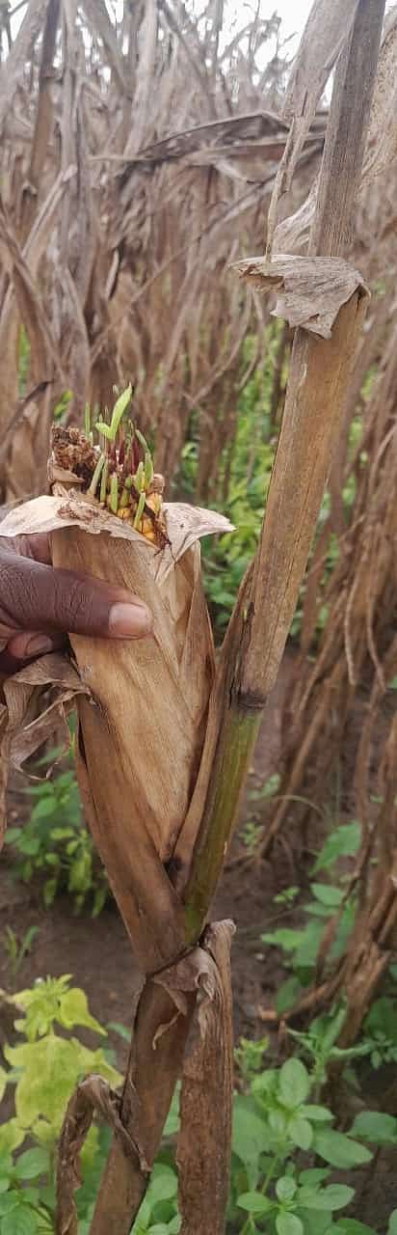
Can you tell how far the green stalk section is from the camera? Use inches. Round it. Just the number. Answer: 18
Looking at this photo, what's the depth of the curled dry leaf at x=304, y=288? Use inches. Round it. Just the number. Answer: 14
How long is the curled dry leaf at x=304, y=288 please? Use inches. Round it. Just the number. Answer: 2
